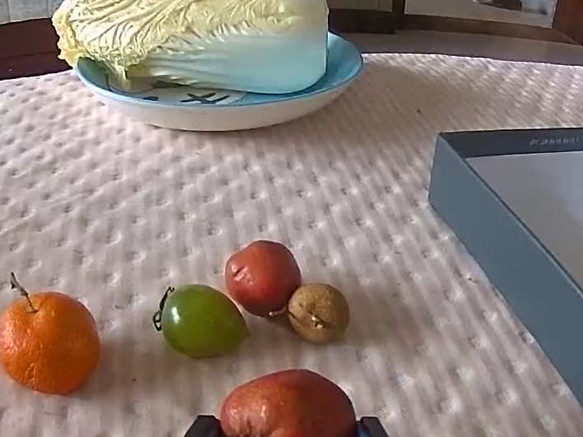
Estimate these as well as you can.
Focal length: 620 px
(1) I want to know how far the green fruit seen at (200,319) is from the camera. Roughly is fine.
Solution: 22 centimetres.
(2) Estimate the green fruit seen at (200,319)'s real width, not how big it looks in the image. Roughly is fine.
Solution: 3 centimetres.
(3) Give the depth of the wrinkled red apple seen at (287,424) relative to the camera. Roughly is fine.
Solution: 14 centimetres.
